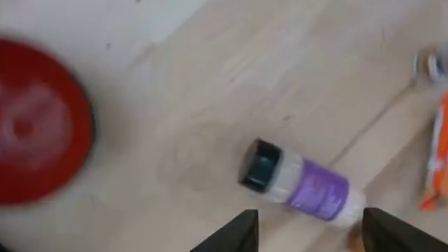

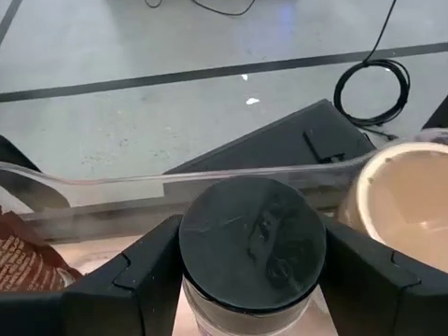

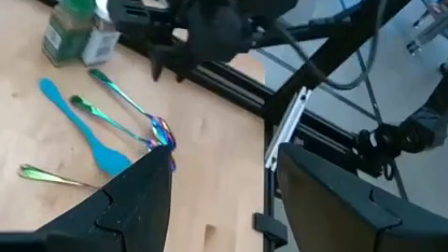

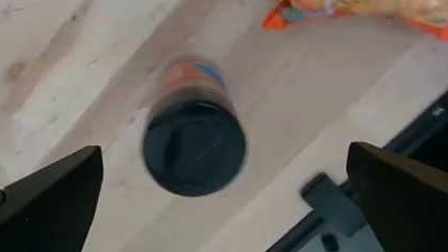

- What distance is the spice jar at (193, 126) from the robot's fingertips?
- 3.3 cm
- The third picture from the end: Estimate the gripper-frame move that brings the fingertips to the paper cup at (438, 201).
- right by 6.4 cm, then up by 1.2 cm, then back by 0.6 cm
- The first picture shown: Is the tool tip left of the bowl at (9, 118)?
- no
